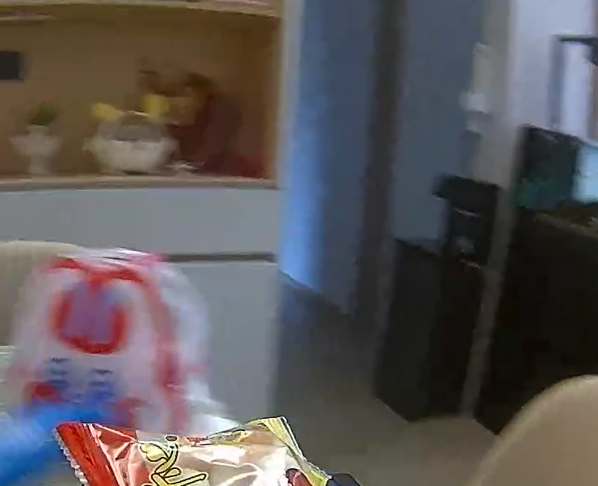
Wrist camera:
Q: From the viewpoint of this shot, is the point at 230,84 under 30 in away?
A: No.
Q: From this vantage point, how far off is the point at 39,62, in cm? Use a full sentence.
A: Relative to the camera, the point at 39,62 sits at a depth of 155.6 cm.
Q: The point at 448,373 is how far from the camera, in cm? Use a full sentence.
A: The distance between the lens and the point at 448,373 is 243.4 cm.
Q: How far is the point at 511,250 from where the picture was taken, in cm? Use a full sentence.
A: The point at 511,250 sits 228.8 cm from the camera.
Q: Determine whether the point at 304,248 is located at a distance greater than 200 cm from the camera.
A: Yes.
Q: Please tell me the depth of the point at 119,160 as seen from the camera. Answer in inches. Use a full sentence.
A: The point at 119,160 has a depth from the camera of 60.8 in.
